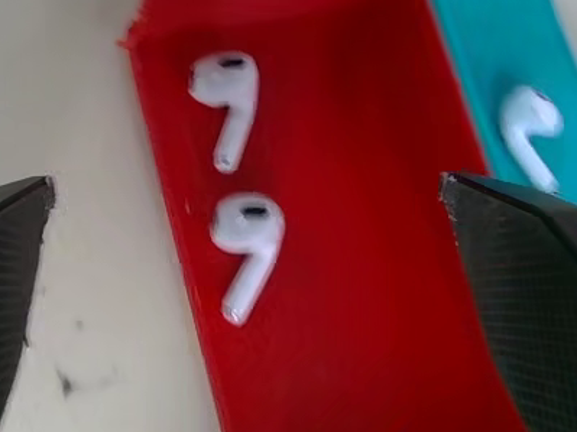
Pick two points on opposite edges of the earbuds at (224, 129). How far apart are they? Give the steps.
Real span ≈ 3.7 cm
Endpoints: (224, 52), (224, 172)
Span in the image = 172 − 52 = 120 px
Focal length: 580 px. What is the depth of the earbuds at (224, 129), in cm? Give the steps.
Depth = focal length × real span / span in the image = 580 × 3.7 / 120 = 17.9 cm
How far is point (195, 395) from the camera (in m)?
0.152
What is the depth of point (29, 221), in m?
0.091
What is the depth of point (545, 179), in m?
0.185
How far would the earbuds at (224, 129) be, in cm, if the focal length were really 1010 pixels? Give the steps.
Depth = focal length × real span / span in the image = 1010 × 3.7 / 120 = 31.1 cm
